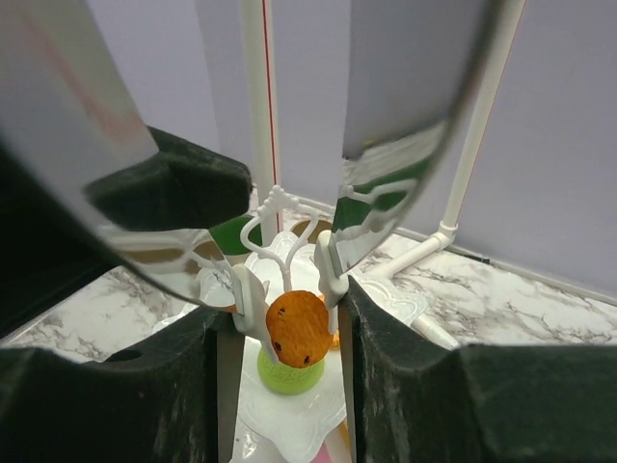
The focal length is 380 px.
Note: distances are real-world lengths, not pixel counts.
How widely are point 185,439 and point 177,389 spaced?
0.040 ft

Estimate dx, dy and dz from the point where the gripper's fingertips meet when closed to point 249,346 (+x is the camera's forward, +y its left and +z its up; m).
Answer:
(0.118, 0.038, -0.060)

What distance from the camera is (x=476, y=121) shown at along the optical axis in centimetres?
57.4

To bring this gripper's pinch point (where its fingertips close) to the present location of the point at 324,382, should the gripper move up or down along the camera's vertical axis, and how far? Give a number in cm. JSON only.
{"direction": "down", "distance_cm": 7.5}

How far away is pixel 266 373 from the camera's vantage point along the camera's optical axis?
243mm

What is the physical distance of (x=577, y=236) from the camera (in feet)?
2.015

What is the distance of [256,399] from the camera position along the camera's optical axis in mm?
233

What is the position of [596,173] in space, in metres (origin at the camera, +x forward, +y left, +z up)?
(0.552, -0.421, 0.090)

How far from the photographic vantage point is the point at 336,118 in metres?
0.726

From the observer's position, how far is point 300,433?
0.701ft

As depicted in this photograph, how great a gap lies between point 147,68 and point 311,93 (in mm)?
304

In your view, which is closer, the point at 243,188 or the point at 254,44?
the point at 243,188

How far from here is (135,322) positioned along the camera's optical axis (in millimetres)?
593

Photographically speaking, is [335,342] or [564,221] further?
[564,221]

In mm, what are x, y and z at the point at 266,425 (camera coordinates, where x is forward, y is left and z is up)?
(217, 26, -111)

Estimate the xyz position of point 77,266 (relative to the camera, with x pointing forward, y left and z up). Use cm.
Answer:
(6.7, 4.2, -0.6)

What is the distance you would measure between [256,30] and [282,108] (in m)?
0.499

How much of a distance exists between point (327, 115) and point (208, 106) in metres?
0.289

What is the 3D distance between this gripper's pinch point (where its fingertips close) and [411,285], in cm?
54.2

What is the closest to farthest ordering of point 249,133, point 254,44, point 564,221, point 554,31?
point 254,44 < point 554,31 < point 564,221 < point 249,133

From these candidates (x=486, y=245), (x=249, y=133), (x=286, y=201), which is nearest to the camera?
(x=286, y=201)

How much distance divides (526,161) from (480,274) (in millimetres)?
209

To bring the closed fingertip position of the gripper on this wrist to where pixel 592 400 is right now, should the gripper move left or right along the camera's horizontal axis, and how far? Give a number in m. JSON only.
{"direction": "right", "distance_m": 0.029}

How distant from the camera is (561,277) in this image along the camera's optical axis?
2.173 ft

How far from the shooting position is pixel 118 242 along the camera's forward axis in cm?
5.8

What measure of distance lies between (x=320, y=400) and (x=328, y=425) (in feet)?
0.055

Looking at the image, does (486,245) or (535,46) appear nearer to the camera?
(535,46)
